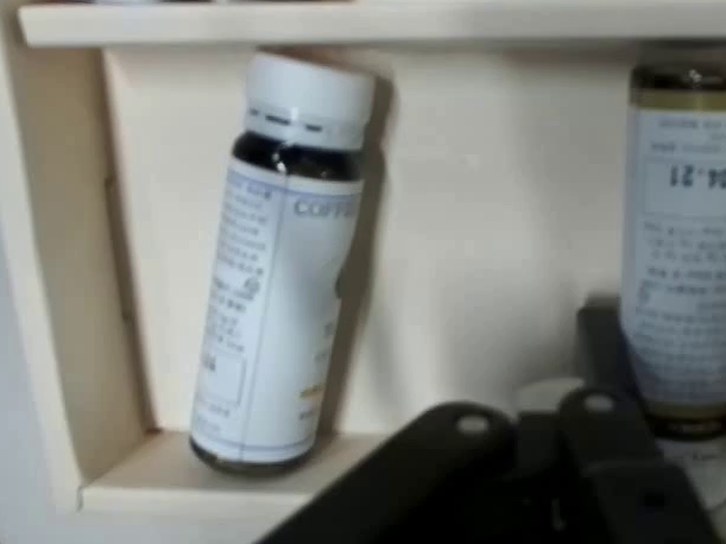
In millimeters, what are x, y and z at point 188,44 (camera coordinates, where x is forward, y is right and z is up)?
(154, -28, 38)

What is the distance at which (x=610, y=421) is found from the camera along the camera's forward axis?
118mm

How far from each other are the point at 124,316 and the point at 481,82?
0.087m

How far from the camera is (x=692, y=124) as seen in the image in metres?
0.131

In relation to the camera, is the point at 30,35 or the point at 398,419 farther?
the point at 398,419

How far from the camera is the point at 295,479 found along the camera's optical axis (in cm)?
17.9

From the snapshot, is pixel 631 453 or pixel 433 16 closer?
pixel 631 453

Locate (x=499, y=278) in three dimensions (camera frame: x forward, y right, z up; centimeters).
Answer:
(17.5, 2.8, -0.1)

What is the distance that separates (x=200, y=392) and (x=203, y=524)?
0.042m

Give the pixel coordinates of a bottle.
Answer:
[698, 255]

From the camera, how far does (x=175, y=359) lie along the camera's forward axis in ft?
0.635

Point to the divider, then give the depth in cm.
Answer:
[593,20], 14.4 cm

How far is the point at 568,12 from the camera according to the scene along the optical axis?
0.147m

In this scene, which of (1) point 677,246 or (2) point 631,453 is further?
(1) point 677,246

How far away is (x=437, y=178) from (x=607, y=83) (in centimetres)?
3.8

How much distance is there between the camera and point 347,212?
0.162 metres

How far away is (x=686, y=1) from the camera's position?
5.58 inches

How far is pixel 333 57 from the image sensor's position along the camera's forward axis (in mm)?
168

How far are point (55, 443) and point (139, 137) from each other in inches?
2.38
